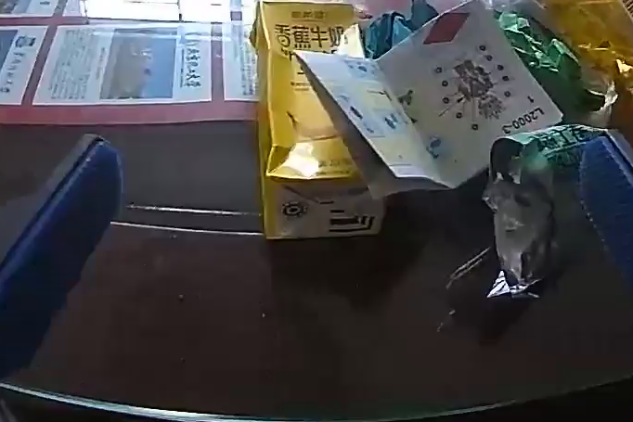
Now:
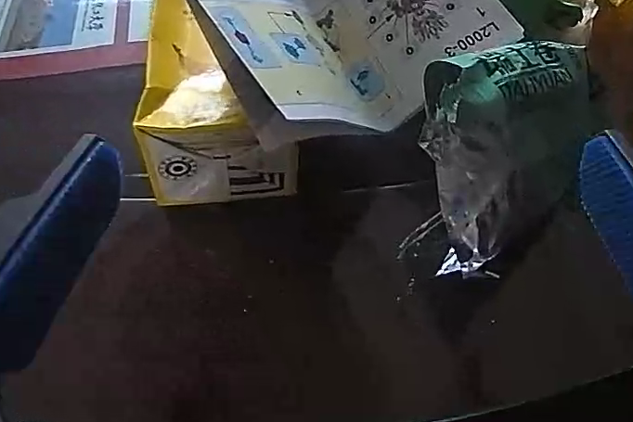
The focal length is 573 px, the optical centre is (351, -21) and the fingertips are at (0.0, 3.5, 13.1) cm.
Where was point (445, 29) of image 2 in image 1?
[503, 111]
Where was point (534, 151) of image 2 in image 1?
[568, 210]
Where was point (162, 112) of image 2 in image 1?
[287, 166]
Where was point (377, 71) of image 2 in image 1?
[447, 141]
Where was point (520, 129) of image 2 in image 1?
[559, 192]
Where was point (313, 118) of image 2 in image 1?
[410, 176]
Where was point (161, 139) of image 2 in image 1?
[287, 187]
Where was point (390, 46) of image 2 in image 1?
[459, 122]
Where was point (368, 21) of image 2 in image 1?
[442, 101]
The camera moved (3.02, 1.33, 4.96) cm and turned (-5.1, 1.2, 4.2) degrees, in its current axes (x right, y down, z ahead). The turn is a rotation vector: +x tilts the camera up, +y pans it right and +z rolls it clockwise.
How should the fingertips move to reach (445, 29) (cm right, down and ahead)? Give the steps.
In image 1: (503, 111)
Lens distortion: too large to triangulate
Depth by eye: about 17.7 cm
Right of the camera = (x - centre x) * depth / focal length = (445 - 351) * 17.7 / 573 = 2.9 cm
Down from the camera = (y - centre y) * depth / focal length = (29 - (-21)) * 17.7 / 573 = 1.5 cm
From the fingertips = (right, down, depth) - fingertips = (2.9, 1.5, 17.7) - (0.0, 3.5, 13.1) = (2.9, -2.0, 4.6) cm
Between the fingers? no
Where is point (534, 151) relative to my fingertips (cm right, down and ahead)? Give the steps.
In image 1: (568, 210)
Lens distortion: too large to triangulate
Depth by eye: about 14.3 cm
Right of the camera: about 4.9 cm
Down from the camera: about 4.6 cm
From the fingertips = (right, down, depth) - fingertips = (4.9, 4.6, 14.3) - (0.0, 3.5, 13.1) = (4.9, 1.1, 1.2) cm
Between the fingers? maybe
